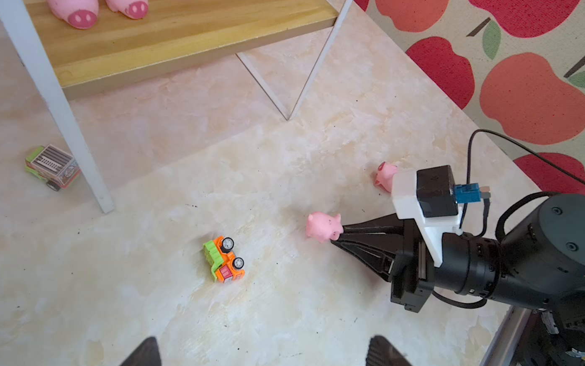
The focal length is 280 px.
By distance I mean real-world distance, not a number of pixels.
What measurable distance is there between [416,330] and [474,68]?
552 mm

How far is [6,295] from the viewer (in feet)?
0.743

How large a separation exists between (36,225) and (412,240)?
38.3cm

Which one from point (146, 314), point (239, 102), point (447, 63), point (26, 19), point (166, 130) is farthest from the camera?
point (447, 63)

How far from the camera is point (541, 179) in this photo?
25.66 inches

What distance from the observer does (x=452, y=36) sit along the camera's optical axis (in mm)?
659

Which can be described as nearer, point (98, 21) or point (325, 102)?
point (98, 21)

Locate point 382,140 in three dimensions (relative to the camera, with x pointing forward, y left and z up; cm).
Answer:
(50.6, -15.2, 6.9)

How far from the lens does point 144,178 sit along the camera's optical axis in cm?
32.2

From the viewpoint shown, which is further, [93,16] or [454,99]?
[454,99]

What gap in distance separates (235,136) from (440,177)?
0.263 metres

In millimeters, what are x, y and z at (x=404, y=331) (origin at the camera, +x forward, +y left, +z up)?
(353, -134, -168)

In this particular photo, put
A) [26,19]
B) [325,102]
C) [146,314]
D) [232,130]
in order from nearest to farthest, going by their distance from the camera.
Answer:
1. [26,19]
2. [146,314]
3. [232,130]
4. [325,102]

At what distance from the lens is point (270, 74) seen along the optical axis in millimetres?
484

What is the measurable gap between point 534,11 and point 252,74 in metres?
0.524

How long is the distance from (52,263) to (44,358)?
0.254ft

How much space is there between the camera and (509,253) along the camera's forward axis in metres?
0.265

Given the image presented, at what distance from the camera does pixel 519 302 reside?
0.289 m

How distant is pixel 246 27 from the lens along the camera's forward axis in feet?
0.840

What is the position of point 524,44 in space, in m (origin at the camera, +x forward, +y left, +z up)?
(0.584, -0.437, 0.246)

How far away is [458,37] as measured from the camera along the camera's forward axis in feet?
2.135

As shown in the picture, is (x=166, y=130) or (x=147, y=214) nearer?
(x=147, y=214)

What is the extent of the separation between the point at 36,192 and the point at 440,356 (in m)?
0.493
